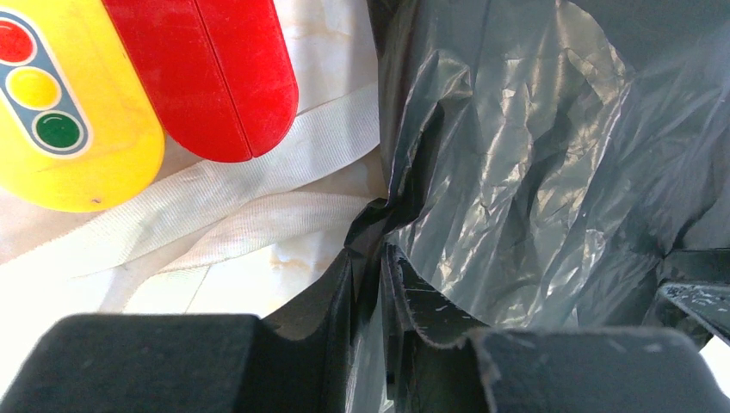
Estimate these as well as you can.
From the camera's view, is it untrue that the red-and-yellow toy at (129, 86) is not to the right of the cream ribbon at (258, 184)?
No
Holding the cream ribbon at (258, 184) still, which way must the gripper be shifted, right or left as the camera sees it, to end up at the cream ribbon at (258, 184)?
Left
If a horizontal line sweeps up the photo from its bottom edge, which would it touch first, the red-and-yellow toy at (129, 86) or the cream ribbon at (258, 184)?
The cream ribbon
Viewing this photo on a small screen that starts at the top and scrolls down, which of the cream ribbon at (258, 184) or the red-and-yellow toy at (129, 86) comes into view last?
The cream ribbon
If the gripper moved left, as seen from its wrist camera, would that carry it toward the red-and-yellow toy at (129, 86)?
Yes
